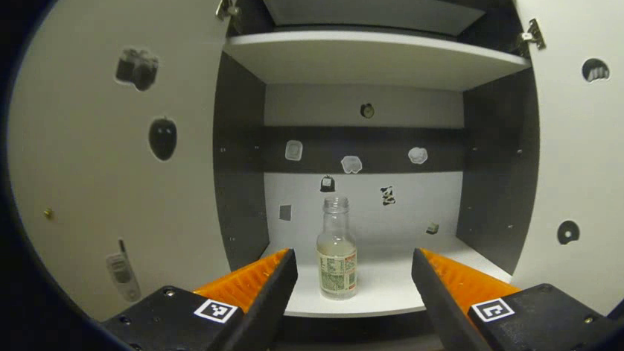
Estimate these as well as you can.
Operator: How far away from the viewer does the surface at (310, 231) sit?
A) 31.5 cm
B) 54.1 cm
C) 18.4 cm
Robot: B
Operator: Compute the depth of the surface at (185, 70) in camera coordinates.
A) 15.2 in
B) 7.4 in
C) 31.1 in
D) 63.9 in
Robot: B
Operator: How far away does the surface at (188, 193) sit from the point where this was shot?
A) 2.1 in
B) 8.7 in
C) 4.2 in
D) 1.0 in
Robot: B
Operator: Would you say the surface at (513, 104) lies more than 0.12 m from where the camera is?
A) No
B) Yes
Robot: B
